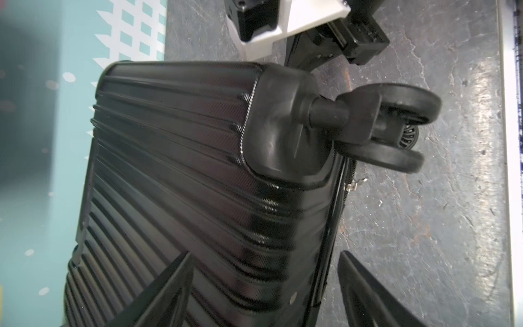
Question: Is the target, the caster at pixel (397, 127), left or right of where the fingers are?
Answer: Right.

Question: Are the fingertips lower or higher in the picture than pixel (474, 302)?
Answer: Higher.

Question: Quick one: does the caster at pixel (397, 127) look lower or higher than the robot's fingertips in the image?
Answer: Higher.

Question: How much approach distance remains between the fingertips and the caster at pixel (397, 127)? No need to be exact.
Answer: 5 centimeters.

